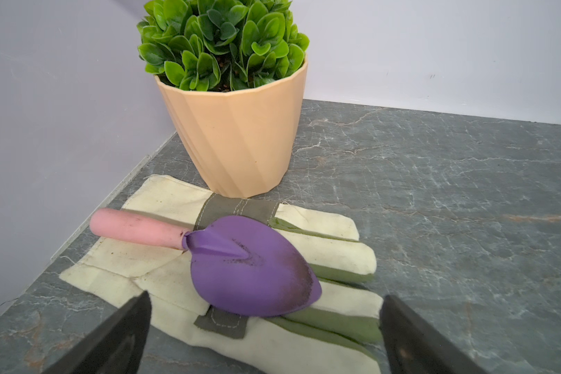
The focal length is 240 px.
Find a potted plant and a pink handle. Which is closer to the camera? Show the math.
Potted plant: at (221, 49), depth ≈ 18.0 cm
Pink handle: at (115, 224), depth ≈ 21.1 cm
Comparison: 18.0 < 21.1
Answer: potted plant
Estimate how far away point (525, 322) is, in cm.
16.6
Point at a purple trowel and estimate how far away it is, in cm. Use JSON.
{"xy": [252, 275], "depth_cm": 17.3}
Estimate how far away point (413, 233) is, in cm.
22.0
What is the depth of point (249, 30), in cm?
18.0
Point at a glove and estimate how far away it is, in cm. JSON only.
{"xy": [305, 347], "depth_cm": 15.4}
